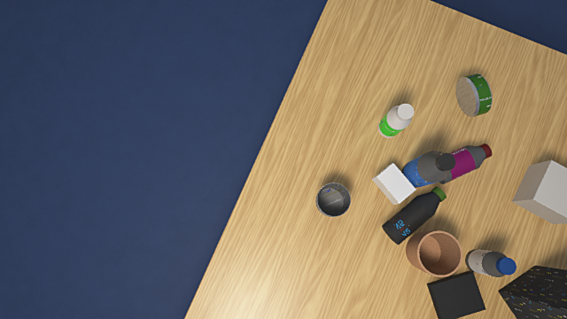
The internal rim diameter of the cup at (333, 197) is 6 cm.
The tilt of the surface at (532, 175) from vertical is 0 degrees.
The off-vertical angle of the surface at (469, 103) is 0 degrees.
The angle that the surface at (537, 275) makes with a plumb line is 0 degrees.
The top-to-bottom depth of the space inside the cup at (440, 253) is 9 cm.
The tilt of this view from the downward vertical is 9 degrees.
